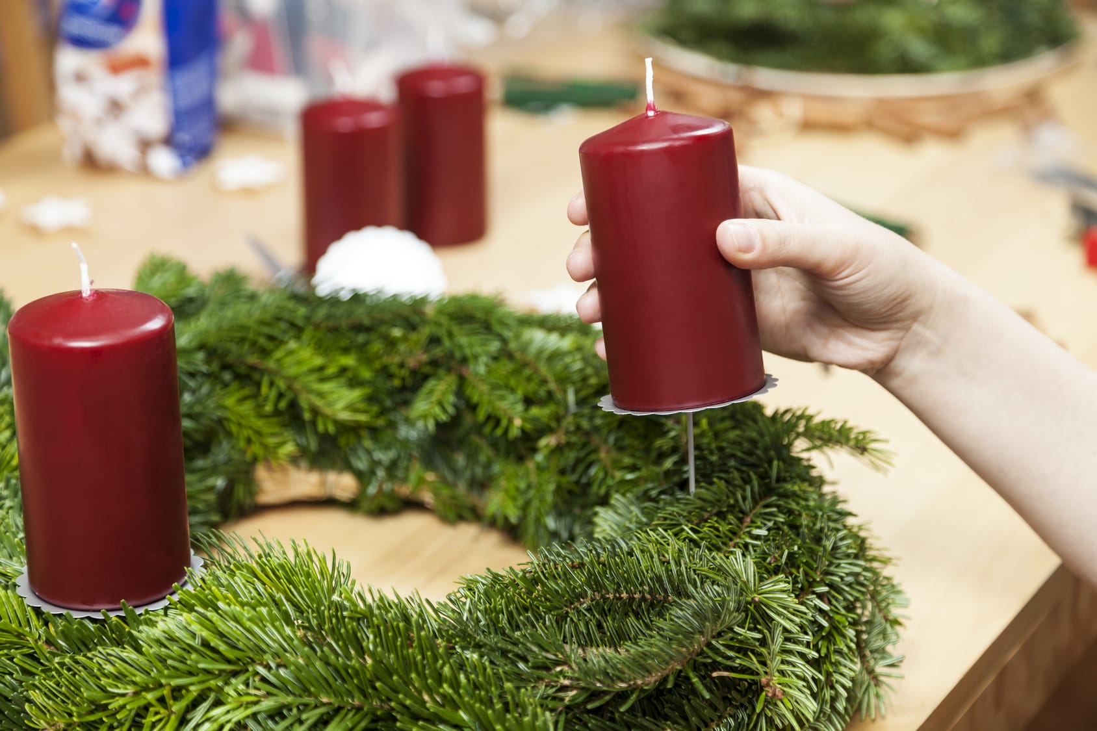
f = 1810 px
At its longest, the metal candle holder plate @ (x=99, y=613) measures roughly 0.065 m.
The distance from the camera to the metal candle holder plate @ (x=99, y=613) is 0.647 m.
